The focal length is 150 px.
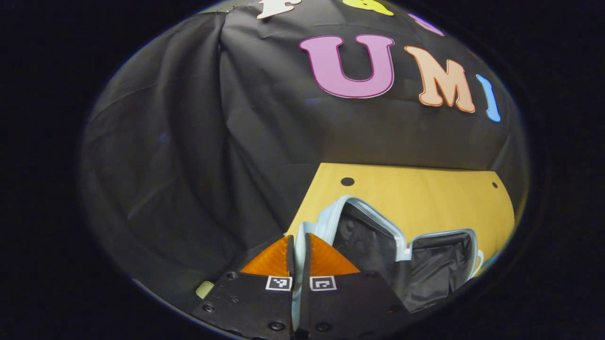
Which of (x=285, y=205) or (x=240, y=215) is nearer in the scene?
(x=240, y=215)

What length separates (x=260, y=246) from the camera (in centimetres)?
81.9

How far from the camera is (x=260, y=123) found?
62.2 centimetres

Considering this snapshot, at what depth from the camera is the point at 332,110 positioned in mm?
514

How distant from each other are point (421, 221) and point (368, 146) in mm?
385

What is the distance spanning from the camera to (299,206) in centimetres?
91.8

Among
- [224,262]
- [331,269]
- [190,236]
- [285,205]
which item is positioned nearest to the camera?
[331,269]

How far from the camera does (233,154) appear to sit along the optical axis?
0.65m

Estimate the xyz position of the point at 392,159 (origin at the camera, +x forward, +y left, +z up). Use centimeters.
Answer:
(56.6, -39.0, 6.4)

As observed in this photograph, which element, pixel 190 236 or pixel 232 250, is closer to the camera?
pixel 190 236

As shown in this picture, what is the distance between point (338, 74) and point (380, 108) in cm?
20.2

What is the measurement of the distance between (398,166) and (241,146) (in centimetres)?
72.4

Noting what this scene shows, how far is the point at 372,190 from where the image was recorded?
1.620 ft

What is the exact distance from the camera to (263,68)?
0.45 m

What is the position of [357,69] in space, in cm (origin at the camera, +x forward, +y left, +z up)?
(37.2, -18.9, 40.0)

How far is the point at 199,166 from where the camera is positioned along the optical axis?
503 mm

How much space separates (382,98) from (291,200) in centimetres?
77.0

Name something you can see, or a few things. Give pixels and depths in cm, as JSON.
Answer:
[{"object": "suitcase", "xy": [401, 254], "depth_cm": 22.1}]
